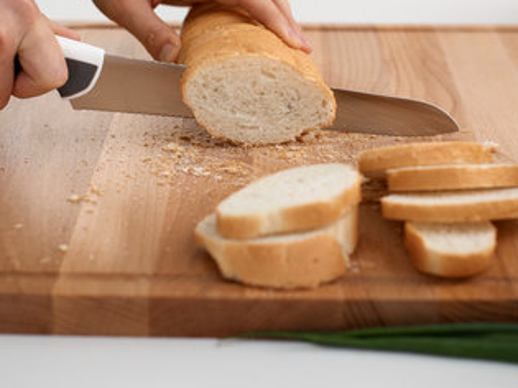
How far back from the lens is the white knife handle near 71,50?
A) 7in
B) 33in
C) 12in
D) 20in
B) 33in
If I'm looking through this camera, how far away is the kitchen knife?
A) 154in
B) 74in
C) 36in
C) 36in
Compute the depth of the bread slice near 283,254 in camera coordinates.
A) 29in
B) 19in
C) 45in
A) 29in
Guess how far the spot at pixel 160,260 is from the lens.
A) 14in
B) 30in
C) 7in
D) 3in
B) 30in
